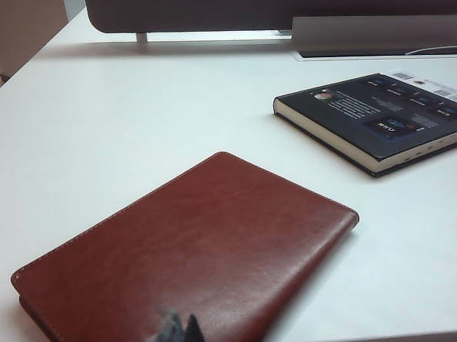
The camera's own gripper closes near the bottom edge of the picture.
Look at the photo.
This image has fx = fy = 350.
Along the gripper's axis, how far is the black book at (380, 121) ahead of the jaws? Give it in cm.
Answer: 33.3 cm
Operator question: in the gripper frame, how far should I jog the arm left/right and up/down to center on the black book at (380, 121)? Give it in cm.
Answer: Right: 19.7 cm; down: 5.3 cm
